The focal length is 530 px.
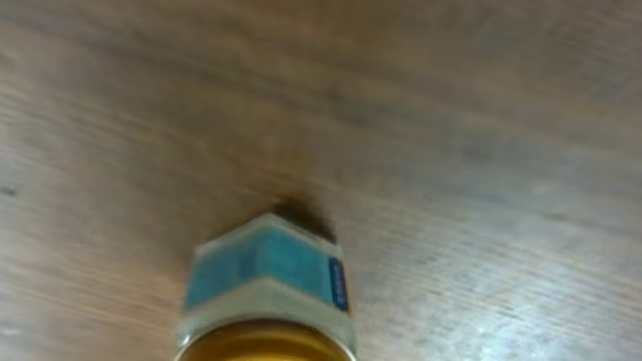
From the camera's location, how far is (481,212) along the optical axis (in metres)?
0.14

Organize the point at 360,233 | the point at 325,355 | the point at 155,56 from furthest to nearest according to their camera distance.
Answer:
the point at 360,233
the point at 155,56
the point at 325,355

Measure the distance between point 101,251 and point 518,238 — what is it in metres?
0.11

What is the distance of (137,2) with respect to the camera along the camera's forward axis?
4.50 inches

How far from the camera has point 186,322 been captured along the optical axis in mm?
107

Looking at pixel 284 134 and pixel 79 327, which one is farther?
pixel 79 327

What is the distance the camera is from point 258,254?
0.390 feet

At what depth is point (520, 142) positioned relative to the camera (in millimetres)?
133

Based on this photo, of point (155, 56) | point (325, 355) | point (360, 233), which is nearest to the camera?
point (325, 355)

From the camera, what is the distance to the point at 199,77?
0.12 meters

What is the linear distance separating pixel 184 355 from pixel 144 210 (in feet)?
0.16

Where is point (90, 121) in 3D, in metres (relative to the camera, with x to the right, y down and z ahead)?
(-0.056, -0.014, 0.124)

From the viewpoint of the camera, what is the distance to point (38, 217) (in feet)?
0.44

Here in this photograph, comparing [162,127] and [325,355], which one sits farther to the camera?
[162,127]

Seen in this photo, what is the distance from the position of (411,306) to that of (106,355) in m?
0.09

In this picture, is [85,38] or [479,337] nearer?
[85,38]

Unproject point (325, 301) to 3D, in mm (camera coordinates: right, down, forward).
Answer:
(1, 26, 112)

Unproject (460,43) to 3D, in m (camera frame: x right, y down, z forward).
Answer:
(0.030, -0.030, 0.122)

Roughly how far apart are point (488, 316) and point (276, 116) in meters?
0.09

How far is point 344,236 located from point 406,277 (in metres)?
0.02

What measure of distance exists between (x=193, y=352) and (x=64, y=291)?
0.07m

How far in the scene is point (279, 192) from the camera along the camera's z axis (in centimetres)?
13.5

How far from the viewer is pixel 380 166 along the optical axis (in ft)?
0.44
